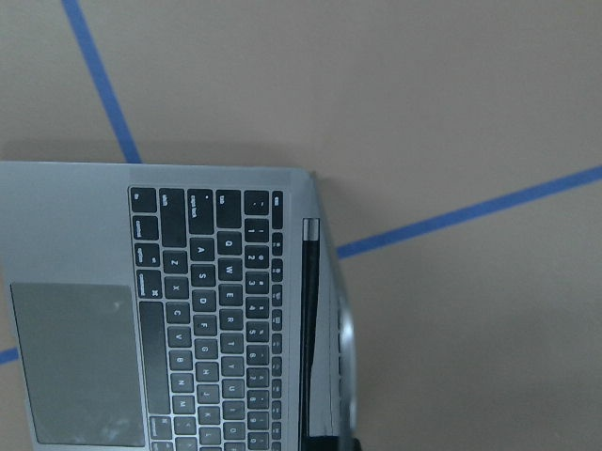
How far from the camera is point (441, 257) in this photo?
31.7 centimetres

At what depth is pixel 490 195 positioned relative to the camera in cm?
30.6

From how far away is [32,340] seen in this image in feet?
1.025

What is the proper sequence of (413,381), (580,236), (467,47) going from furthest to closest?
1. (413,381)
2. (580,236)
3. (467,47)

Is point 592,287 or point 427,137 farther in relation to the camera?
point 592,287

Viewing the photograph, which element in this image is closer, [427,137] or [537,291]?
[427,137]

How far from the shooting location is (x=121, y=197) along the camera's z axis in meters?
0.285

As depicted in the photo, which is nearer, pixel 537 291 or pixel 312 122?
pixel 312 122

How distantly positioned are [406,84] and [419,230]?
101 mm

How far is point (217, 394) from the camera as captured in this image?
0.317 m

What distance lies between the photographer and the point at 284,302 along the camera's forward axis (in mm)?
302

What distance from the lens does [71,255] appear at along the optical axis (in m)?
0.294

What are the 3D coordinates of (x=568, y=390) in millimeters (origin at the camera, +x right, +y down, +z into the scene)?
(212, 130, 345)

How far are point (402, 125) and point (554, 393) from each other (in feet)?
0.808

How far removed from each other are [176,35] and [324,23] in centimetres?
9.5

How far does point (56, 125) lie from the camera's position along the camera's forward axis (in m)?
0.296

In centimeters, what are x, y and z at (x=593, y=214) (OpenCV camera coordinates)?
(20.8, -0.9, 30.9)

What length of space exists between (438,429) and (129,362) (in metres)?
0.248

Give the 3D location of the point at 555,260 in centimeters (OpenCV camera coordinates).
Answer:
(18.6, 2.4, 31.8)

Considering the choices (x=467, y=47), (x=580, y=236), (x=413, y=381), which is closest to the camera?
(x=467, y=47)

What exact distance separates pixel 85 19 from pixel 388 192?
0.229m

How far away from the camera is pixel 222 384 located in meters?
0.315

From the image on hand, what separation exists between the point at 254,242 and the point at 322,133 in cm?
8.7
